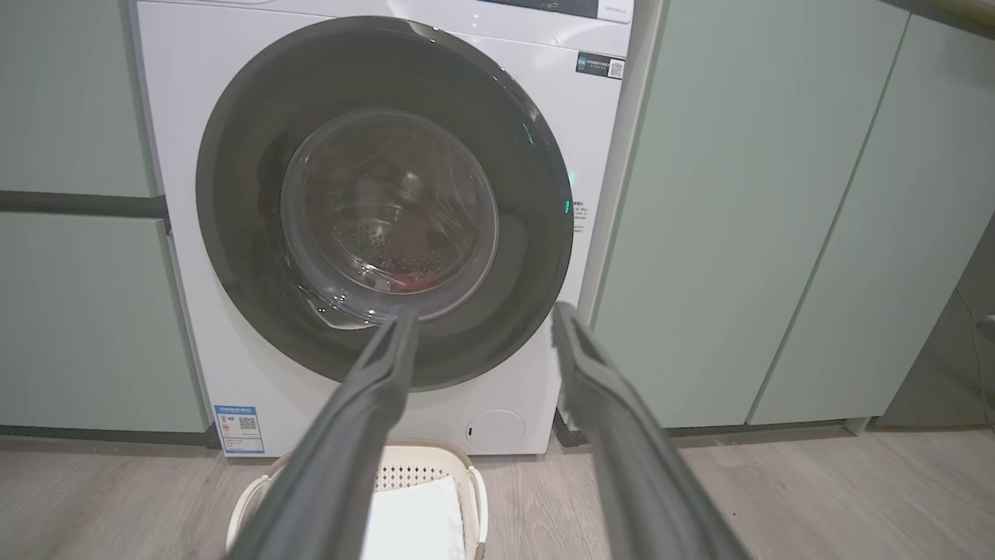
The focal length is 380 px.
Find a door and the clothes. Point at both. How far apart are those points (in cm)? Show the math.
Door: pixel (240, 170), depth ≈ 48.3 cm
Clothes: pixel (405, 283), depth ≈ 61.6 cm
Gap in the image plane ≈ 23.6 cm
Depth gap = 61.6 - 48.3 = 13.3 cm
Straight-line distance = √(gap in the image plane² + depth gap²) = √(23.6² + 13.3²) = 27.1 cm
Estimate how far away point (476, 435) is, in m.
0.729
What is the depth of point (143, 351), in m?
0.587
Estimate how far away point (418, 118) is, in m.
0.507
